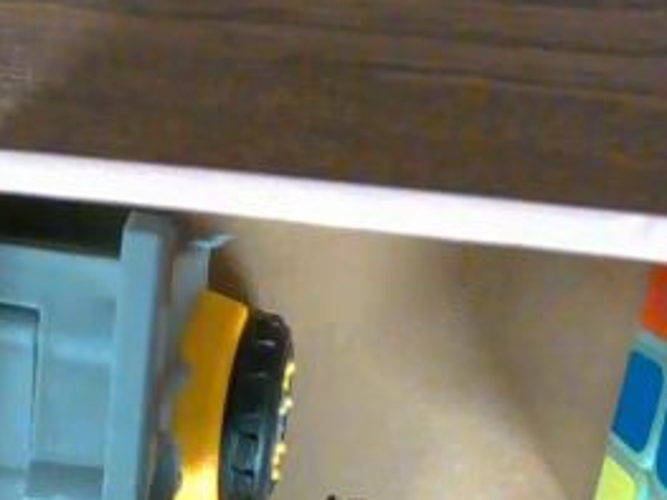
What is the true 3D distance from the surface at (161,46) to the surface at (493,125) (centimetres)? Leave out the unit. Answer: 6.2
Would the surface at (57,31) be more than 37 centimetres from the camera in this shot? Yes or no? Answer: No.
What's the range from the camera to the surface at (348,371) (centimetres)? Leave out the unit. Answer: 15.8
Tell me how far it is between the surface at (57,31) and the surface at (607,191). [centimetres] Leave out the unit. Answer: 10.5
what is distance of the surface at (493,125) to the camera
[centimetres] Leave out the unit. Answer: 15.5
